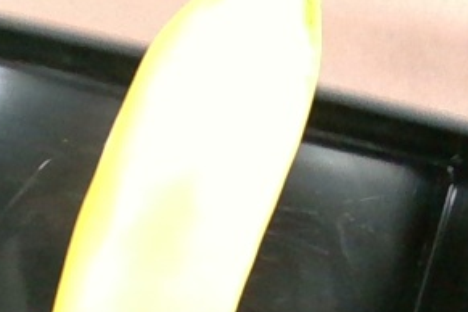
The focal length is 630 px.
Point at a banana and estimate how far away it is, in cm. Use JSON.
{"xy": [203, 143], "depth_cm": 11.6}
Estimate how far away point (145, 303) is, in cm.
12.2
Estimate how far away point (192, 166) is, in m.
0.117
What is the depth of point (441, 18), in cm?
31.1
